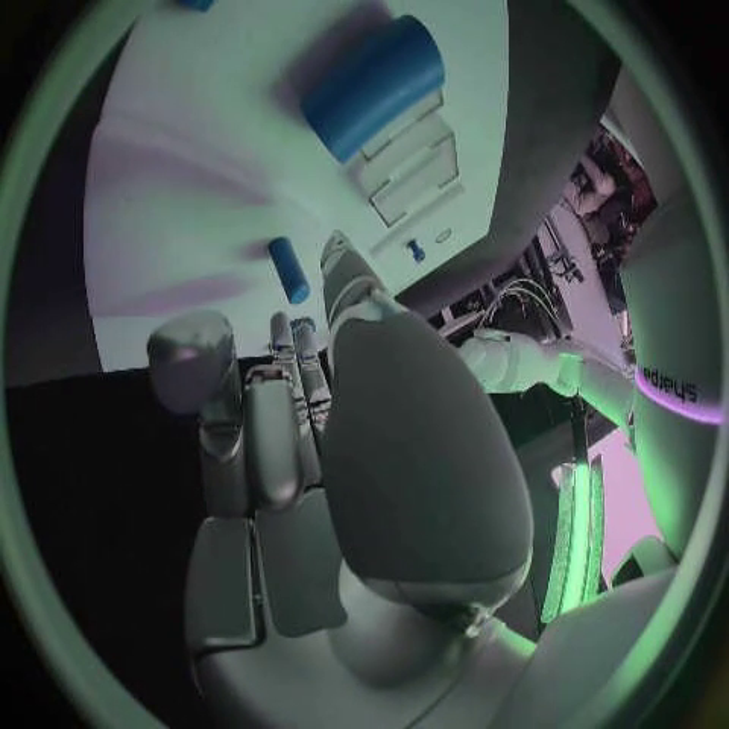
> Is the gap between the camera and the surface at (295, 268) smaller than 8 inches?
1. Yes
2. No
1
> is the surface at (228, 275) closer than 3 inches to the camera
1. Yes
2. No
2
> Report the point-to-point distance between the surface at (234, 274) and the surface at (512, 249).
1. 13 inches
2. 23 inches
2
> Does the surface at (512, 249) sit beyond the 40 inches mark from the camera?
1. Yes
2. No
2
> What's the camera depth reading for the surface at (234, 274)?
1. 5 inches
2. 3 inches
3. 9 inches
1
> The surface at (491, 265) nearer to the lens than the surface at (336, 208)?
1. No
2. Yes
1
